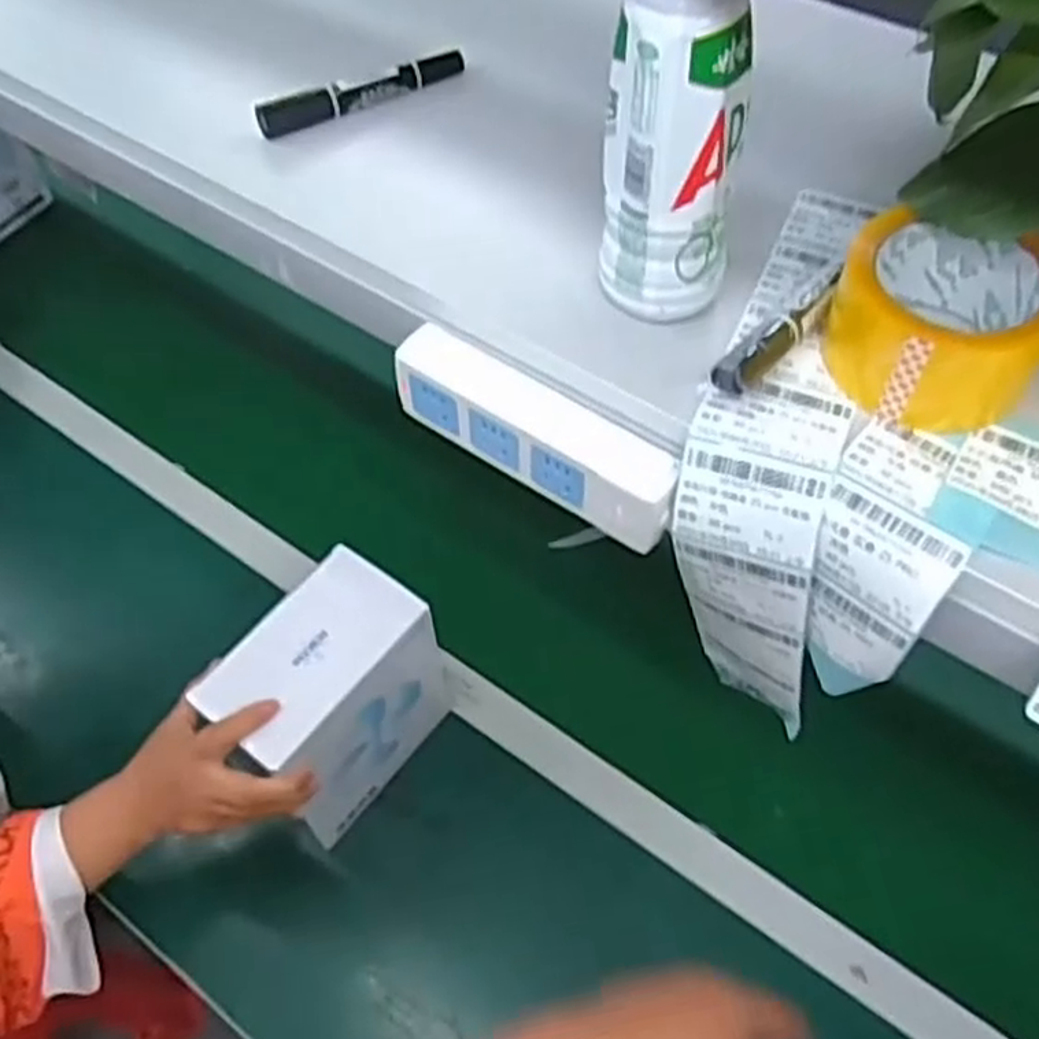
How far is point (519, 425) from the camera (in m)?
0.498
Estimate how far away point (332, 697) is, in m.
0.728
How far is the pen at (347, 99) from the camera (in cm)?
62.1
